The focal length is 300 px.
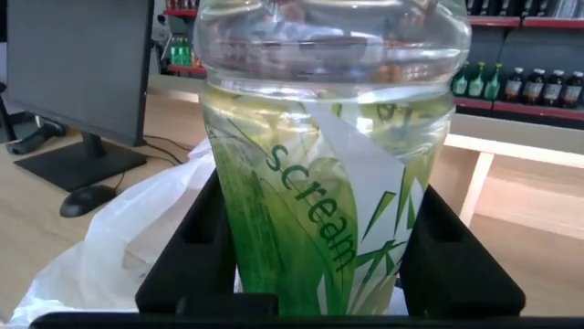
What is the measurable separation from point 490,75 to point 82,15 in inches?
76.66

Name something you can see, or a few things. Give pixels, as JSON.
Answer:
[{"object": "bottle", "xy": [329, 183]}]

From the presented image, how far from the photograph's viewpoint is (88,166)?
0.625 meters

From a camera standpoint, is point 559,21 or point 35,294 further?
point 559,21

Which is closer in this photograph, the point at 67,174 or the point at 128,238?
the point at 128,238

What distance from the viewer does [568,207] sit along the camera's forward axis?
1.517ft

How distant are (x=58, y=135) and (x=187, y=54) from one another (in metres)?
1.606

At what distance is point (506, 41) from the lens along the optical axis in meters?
1.736

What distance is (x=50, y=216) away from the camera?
19.13 inches

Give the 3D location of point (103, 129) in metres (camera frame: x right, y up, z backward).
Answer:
(-0.321, 0.062, -0.506)

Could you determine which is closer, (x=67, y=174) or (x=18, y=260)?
(x=18, y=260)

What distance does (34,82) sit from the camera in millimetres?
627

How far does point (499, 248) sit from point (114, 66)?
65.3cm

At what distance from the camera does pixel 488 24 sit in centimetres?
158.0

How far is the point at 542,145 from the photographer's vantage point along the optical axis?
0.379 meters

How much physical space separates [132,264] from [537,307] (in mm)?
498

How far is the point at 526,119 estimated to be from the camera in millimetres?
1730

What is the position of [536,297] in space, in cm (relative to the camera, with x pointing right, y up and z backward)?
(30.2, -16.3, -36.9)
